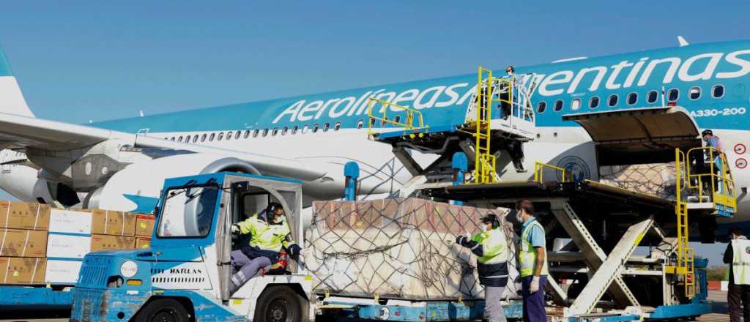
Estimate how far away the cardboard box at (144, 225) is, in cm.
989.1
